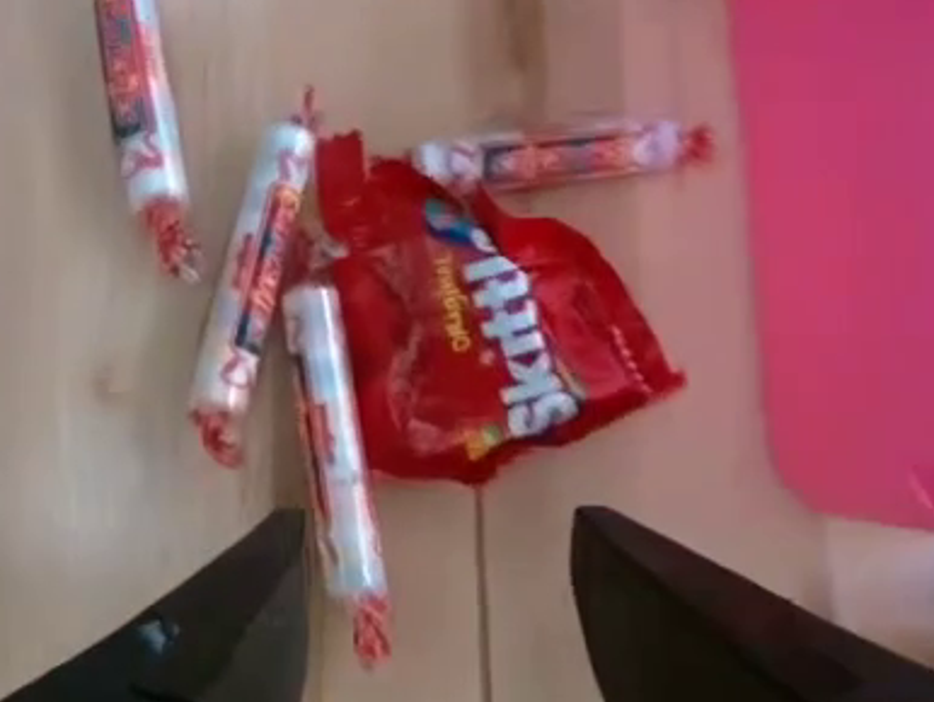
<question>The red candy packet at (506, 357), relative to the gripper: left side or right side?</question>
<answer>Easy: right.</answer>
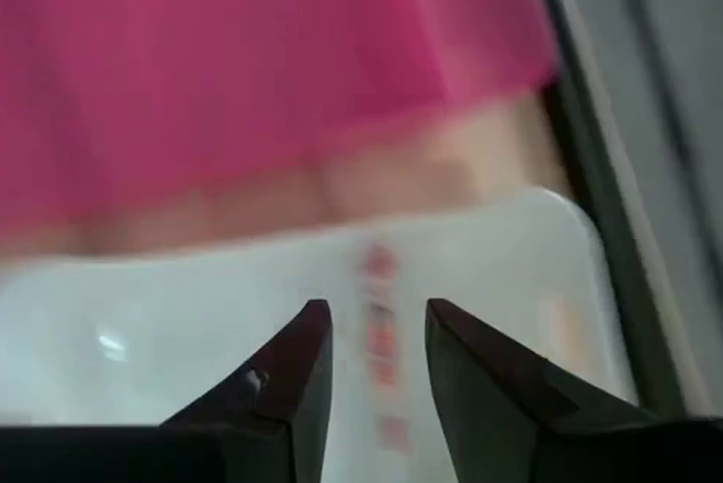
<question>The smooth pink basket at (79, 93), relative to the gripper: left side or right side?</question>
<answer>Easy: left.</answer>
